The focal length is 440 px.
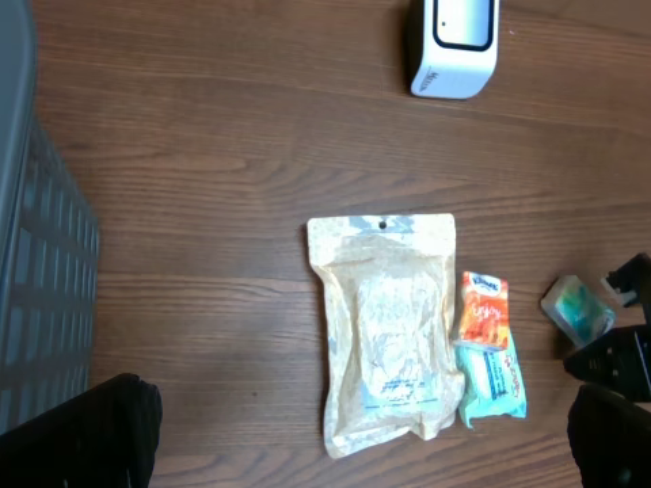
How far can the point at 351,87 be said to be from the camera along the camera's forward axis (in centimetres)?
50.1

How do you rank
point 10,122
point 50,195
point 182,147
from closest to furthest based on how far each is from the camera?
point 10,122 → point 50,195 → point 182,147

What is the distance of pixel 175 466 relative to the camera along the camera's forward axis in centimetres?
40.1

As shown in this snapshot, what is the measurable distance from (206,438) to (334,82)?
15.38 inches

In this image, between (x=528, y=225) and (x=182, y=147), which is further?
(x=528, y=225)

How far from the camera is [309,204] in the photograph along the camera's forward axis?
46.8 cm

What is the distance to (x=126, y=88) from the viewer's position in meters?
0.45

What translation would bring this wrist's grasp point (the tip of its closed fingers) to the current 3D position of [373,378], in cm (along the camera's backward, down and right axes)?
(-32.0, 9.4, 4.0)

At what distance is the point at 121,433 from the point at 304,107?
43.9 centimetres

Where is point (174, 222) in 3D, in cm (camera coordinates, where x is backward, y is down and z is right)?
(-43.9, -2.0, -14.5)

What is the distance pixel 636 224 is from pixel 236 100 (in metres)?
0.52

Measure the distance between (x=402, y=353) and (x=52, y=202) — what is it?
0.31 meters

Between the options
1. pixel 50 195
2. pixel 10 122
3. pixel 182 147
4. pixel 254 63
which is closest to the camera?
pixel 10 122

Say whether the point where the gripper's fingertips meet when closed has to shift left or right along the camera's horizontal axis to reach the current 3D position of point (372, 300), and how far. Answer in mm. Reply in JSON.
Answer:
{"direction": "right", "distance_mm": 40}

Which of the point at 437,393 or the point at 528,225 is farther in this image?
the point at 528,225

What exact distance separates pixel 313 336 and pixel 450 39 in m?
0.34

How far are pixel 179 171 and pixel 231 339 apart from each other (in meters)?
0.17

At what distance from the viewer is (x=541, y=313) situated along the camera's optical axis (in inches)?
19.58

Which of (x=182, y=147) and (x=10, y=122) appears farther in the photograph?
(x=182, y=147)

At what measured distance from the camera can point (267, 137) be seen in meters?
0.47

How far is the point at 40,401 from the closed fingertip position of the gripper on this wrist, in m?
0.23

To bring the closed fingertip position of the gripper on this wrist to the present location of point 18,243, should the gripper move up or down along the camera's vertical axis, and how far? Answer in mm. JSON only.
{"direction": "up", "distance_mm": 34}

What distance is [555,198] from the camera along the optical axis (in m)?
0.53

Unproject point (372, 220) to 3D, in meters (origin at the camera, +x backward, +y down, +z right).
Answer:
(-0.454, -0.024, 0.049)

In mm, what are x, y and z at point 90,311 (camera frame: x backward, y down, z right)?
(-374, 55, -192)

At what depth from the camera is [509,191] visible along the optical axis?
518 mm

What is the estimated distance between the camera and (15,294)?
0.20 meters
